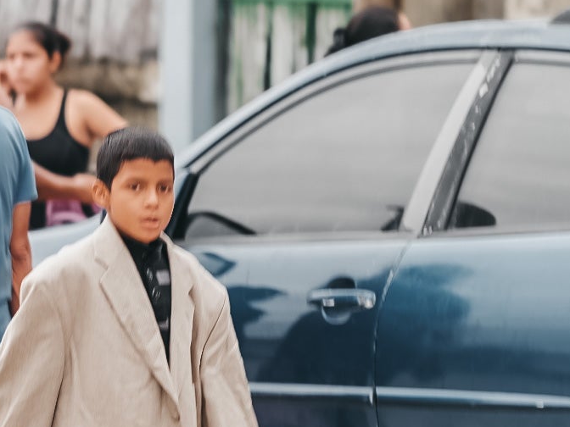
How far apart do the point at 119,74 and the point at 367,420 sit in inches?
624

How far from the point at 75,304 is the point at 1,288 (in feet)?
8.80

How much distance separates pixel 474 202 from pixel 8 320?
5.32 ft

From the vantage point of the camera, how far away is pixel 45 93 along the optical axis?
17.2 meters

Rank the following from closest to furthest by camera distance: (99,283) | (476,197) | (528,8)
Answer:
(99,283) → (476,197) → (528,8)

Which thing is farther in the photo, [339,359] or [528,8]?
[528,8]

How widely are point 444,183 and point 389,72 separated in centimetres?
65

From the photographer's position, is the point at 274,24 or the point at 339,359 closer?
the point at 339,359

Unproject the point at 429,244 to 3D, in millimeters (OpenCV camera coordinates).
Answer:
(363, 78, 12423)

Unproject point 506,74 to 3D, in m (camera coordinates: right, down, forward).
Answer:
(0.56, -0.35, 12.62)

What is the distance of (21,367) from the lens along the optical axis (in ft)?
34.6

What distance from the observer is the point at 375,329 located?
12.4 m

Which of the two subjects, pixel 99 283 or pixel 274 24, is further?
pixel 274 24

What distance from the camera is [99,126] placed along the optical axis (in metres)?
17.0

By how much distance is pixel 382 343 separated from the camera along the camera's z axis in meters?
12.4

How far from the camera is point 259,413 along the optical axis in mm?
12946

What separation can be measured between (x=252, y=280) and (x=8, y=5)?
16.8 m

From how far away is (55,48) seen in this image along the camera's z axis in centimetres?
1718

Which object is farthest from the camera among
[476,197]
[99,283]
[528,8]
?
[528,8]

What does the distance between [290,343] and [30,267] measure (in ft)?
4.08

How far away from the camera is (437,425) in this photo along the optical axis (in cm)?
1217

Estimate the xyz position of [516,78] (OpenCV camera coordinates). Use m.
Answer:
(0.59, -0.34, 12.57)

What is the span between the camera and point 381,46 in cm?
1324
